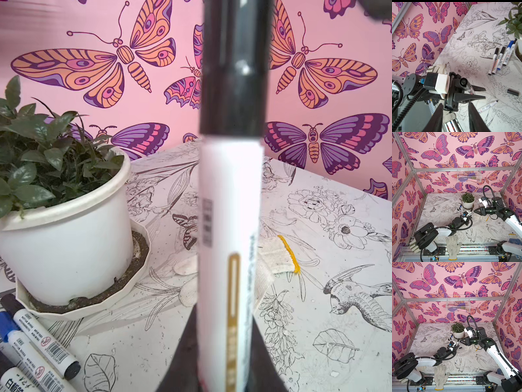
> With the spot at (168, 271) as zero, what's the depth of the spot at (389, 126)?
Just about 10.8 centimetres.
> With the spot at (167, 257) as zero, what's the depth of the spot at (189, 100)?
Just about 33.4 centimetres.
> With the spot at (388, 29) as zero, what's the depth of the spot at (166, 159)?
Just about 22.9 centimetres.
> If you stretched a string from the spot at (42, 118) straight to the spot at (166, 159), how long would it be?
Close to 39.9 centimetres.
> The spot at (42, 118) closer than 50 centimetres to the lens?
yep
